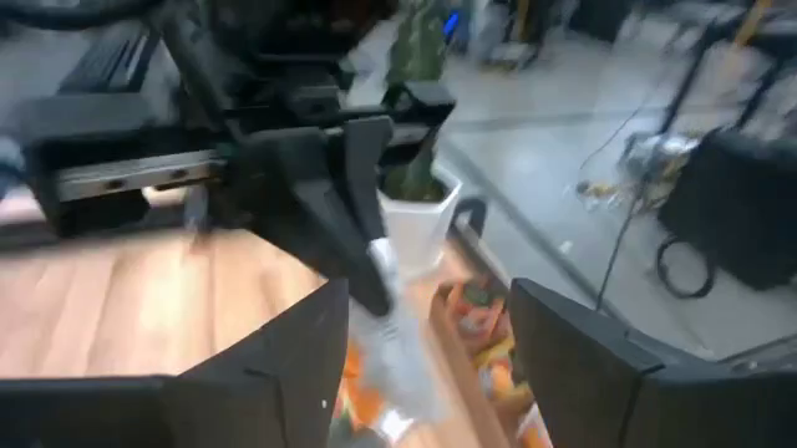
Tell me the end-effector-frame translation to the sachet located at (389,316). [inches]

0.5 to the left, then 1.3 down, then 1.6 forward

